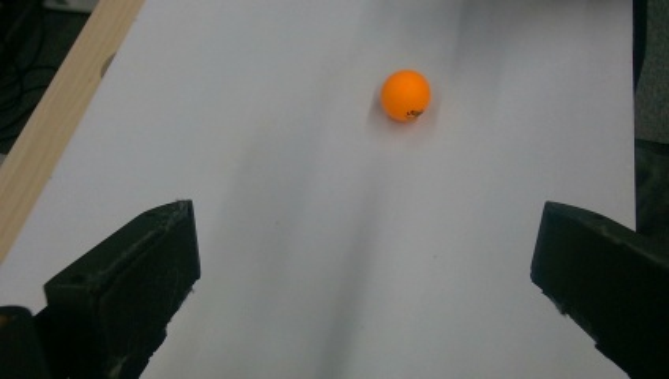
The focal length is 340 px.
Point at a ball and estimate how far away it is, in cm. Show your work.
Location: (406, 95)
Edges: (385, 114), (423, 76)
Apparent span = sqrt((423 - 385)^2 + (114 - 76)^2) = 54 px
Physical span: about 4.1 cm
Depth = focal length * physical span / apparent span = 340 * 4.1 / 54 = 25.8 cm
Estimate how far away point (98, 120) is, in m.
0.354
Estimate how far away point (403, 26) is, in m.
0.334
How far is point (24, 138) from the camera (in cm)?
39.2
